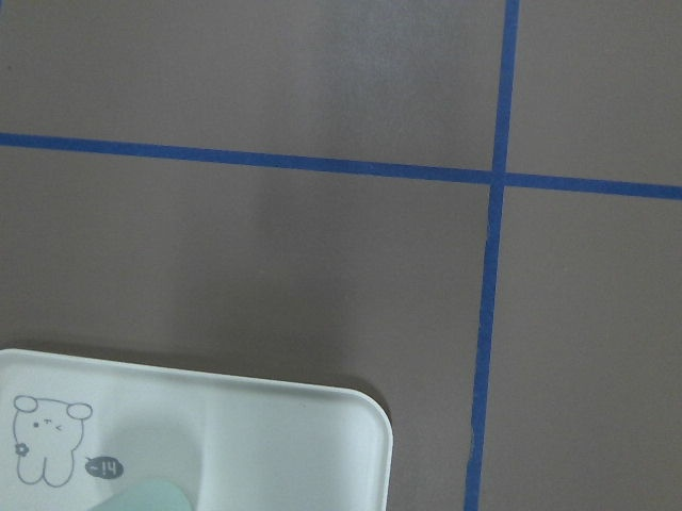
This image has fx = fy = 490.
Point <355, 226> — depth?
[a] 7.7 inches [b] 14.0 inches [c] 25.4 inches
b
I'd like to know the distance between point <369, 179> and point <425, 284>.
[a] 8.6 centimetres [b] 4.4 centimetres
a
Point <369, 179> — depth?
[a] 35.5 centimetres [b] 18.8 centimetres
a
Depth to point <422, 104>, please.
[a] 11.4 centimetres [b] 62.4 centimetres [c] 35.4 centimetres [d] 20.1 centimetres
c
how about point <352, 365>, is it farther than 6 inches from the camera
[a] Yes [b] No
a
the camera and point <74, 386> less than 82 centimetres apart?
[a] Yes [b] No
a
